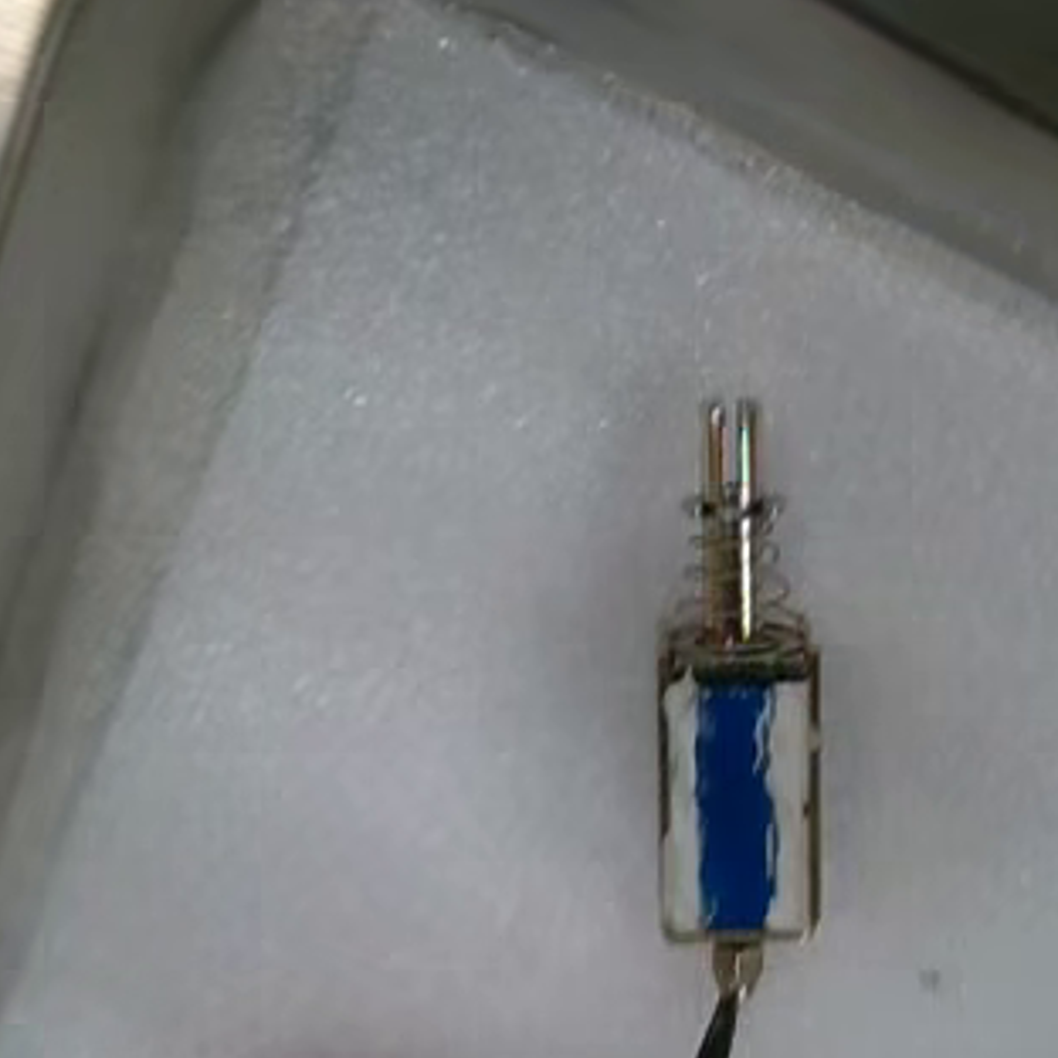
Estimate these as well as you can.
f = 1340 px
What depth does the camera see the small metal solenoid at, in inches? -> 5.0
